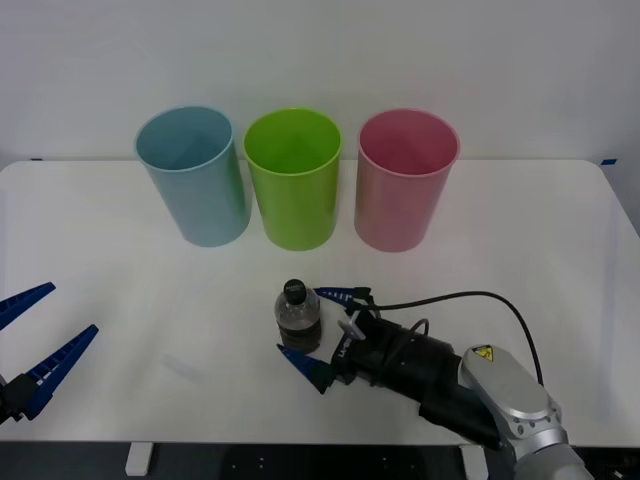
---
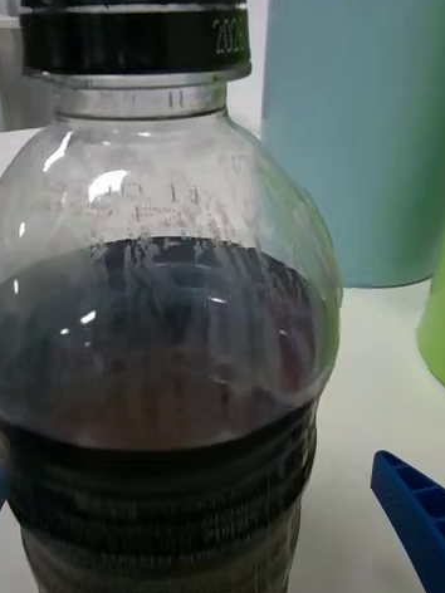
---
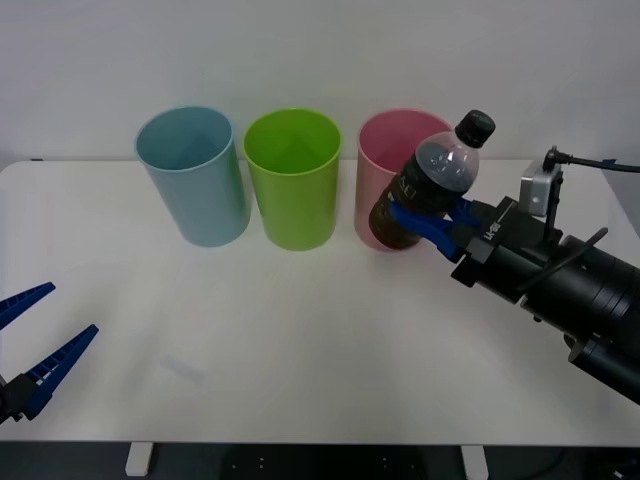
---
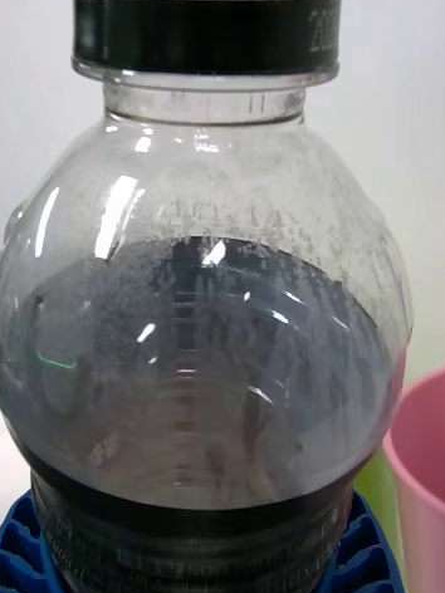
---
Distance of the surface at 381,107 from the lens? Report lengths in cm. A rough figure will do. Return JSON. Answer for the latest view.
{"answer_cm": 45}
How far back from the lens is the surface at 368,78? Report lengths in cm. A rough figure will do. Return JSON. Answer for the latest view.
{"answer_cm": 45}
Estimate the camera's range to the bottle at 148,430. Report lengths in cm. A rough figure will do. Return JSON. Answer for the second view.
{"answer_cm": 7}
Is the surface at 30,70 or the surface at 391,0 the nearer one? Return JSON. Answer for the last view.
{"answer": "surface at 391,0"}
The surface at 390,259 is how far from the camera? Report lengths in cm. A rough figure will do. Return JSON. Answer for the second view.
{"answer_cm": 34}
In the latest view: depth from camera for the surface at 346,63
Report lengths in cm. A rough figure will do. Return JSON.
{"answer_cm": 46}
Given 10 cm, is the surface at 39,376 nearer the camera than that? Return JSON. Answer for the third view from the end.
{"answer": true}
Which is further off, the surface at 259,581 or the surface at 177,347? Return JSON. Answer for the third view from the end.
{"answer": "surface at 259,581"}
